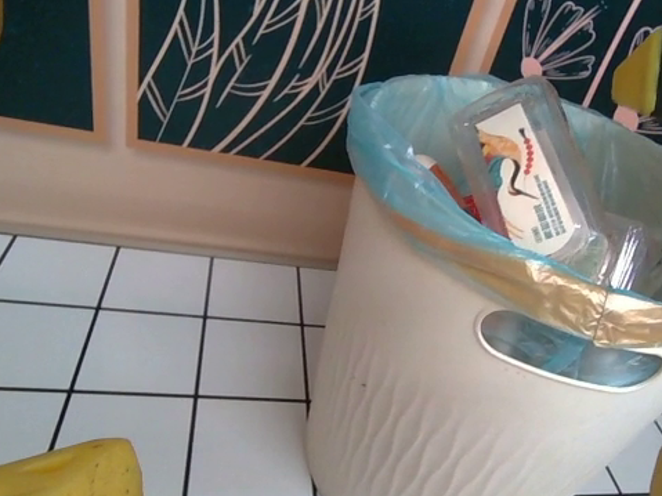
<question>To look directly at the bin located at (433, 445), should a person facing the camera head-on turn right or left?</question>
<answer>left</answer>
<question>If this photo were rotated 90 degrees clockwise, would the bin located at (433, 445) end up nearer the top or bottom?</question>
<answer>bottom</answer>
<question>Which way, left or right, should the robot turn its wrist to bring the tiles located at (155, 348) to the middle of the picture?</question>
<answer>left</answer>
